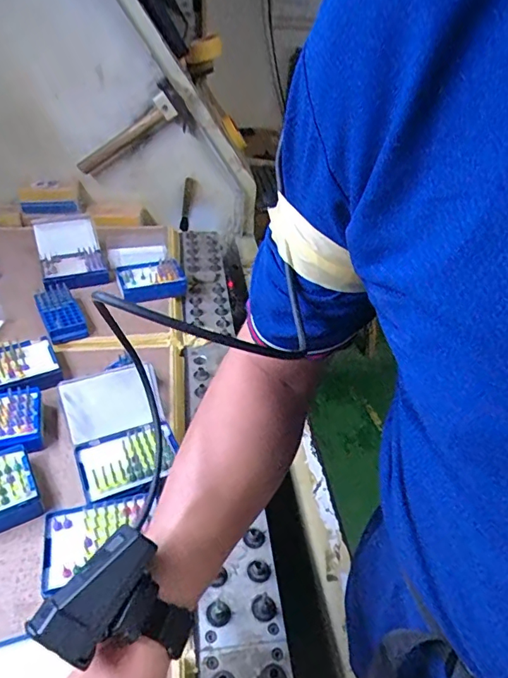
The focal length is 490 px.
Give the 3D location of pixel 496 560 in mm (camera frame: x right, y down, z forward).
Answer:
(133, 121, 266)

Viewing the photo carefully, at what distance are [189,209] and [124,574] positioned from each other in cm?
97.5

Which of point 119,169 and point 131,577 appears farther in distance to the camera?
point 119,169

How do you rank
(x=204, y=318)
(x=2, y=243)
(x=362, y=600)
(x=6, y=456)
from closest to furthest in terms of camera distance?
(x=362, y=600) → (x=6, y=456) → (x=204, y=318) → (x=2, y=243)

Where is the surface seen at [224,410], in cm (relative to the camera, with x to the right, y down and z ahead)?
(-2.3, 5.6, 37.8)

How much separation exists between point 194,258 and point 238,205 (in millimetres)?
261

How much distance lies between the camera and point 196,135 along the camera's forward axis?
104.7 centimetres

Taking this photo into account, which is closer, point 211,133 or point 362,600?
point 362,600

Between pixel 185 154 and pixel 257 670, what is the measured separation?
0.973 metres

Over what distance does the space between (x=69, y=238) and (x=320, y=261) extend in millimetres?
700

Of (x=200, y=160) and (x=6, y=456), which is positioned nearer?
(x=6, y=456)

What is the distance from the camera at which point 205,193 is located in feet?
3.772

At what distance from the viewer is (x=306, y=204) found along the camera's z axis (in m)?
0.290

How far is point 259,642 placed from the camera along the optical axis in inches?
16.74

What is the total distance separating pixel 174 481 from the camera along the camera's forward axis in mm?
365

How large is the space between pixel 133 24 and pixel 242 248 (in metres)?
0.494

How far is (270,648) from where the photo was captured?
42.2cm

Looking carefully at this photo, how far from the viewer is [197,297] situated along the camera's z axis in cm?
85.4

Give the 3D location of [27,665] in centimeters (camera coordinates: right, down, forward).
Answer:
(-17.2, 24.7, 36.9)

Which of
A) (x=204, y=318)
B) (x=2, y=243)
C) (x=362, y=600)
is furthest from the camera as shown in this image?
(x=2, y=243)

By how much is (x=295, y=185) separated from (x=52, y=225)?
736 mm

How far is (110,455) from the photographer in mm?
509

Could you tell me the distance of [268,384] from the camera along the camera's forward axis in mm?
384
